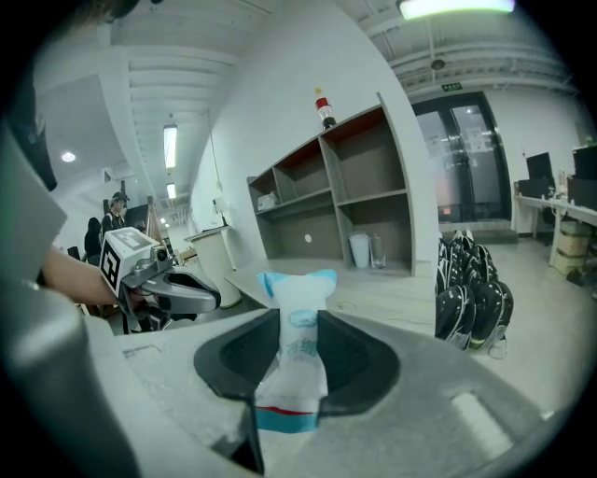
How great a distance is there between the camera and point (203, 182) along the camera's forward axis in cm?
222.4

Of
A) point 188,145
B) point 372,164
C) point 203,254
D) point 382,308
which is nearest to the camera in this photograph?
point 382,308

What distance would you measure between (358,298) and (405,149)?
1.768 ft

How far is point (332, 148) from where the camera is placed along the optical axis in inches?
20.63

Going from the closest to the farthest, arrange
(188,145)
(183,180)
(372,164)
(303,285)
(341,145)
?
1. (303,285)
2. (372,164)
3. (341,145)
4. (188,145)
5. (183,180)

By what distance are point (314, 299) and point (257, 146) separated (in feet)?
3.78

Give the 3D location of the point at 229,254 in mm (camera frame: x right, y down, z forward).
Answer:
(-1115, 207, 2087)

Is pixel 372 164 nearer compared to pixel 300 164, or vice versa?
pixel 372 164

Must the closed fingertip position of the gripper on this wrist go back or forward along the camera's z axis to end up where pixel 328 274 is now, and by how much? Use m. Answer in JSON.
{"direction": "forward", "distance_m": 0.029}

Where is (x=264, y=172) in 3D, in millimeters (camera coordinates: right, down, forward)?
(-209, -404, 759)

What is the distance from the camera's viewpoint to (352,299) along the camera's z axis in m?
0.39

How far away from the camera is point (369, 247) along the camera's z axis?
54.2 cm

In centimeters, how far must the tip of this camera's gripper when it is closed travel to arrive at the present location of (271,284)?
2.8

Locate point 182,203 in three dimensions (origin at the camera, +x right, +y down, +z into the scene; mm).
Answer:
(-3728, -1185, 3605)

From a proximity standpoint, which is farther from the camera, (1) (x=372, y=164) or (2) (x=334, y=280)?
(1) (x=372, y=164)

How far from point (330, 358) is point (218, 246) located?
140.2 centimetres

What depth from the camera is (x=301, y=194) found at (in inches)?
30.77

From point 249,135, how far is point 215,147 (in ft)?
3.11

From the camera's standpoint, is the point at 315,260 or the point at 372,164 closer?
the point at 372,164

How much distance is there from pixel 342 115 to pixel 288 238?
0.77 meters

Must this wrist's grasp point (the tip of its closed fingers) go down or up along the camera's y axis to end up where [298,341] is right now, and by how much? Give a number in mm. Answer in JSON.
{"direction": "down", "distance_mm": 26}

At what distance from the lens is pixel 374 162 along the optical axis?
1.568 feet

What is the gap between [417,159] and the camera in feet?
1.20

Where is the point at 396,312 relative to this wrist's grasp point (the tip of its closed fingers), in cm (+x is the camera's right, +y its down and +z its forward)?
(24.3, 12.0, 17.5)

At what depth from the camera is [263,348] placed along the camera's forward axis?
0.262ft

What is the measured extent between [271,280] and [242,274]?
79.6cm

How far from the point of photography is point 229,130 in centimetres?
113.5
